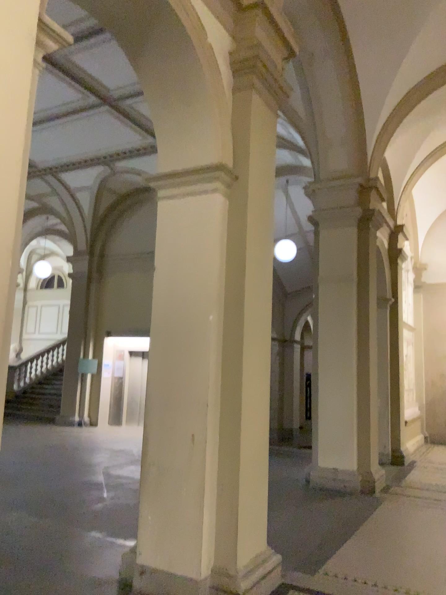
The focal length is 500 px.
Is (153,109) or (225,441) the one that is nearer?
(225,441)

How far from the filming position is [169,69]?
12.5ft

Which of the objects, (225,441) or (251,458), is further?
(251,458)

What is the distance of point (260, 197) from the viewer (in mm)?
4219

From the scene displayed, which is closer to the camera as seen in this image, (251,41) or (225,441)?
(225,441)

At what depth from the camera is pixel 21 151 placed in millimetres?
2053

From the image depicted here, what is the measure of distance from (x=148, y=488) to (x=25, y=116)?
9.10ft

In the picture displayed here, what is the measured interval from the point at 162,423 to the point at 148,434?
0.16m

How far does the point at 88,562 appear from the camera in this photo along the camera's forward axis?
4.11 metres

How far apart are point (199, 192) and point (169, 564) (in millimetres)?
2758

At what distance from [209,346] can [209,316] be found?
0.74 feet

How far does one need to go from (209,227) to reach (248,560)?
2.53 metres

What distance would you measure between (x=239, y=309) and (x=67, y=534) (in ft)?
8.66

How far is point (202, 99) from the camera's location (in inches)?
152

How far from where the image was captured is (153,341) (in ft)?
13.0

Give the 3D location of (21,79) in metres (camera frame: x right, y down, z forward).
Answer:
(-0.82, -0.88, 2.02)

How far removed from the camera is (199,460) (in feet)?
11.8

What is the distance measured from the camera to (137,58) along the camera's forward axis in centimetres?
383

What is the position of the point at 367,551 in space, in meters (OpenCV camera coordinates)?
(1.29, 2.29, 4.48)

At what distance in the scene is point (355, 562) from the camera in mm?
4266

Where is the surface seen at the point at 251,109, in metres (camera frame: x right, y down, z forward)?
(0.23, -1.58, 4.23)
